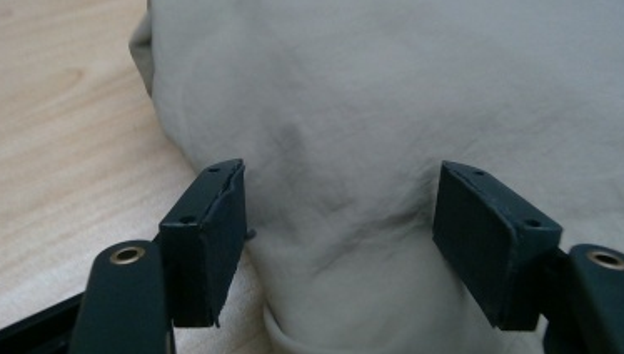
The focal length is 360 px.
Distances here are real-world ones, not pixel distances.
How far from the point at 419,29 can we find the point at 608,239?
9.2cm

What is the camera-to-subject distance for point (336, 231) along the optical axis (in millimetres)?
97

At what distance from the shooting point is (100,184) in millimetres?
140

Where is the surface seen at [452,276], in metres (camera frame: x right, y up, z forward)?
(0.037, -0.026, 0.095)

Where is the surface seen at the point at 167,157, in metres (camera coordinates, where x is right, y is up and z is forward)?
(-0.060, 0.008, 0.149)

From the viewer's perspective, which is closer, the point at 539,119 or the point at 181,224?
the point at 181,224

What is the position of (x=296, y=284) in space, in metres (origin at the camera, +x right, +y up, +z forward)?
(-0.004, -0.028, 0.094)

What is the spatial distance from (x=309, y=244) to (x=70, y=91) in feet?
0.464

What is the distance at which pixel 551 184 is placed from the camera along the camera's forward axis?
113 mm

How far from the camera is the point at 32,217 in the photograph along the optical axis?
5.10 inches

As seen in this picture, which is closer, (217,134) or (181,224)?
(181,224)

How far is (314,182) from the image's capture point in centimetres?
10.1

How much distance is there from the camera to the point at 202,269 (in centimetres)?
7.0

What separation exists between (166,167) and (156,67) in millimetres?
40

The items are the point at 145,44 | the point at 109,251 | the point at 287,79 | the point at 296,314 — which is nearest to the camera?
the point at 109,251

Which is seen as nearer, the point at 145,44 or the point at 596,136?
the point at 596,136

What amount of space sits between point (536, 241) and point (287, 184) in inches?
2.41

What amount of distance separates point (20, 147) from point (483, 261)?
0.564 ft

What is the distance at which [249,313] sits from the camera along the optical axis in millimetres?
120

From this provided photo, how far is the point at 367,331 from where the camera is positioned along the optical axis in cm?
8.9

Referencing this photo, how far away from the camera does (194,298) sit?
72 mm

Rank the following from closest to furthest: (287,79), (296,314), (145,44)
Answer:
(296,314), (287,79), (145,44)

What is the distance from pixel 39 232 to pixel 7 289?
0.020 meters
